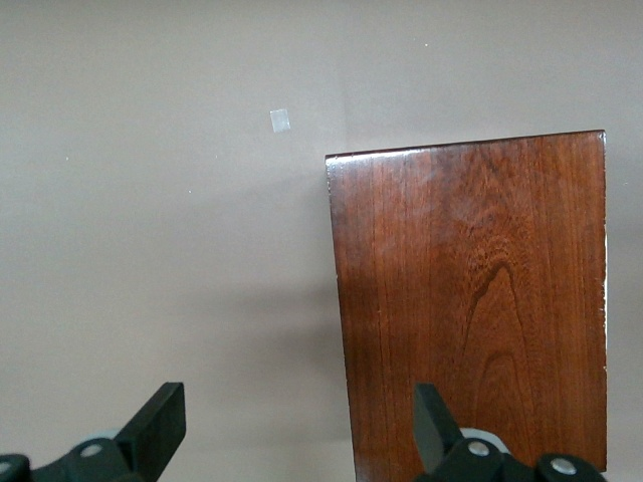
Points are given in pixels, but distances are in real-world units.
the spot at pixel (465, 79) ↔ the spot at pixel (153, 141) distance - 45.0cm
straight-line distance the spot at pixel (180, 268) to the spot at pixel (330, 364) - 26.7cm
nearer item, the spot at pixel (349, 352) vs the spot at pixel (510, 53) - the spot at pixel (349, 352)
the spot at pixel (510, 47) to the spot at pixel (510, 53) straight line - 0.8cm
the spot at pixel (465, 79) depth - 54.2cm
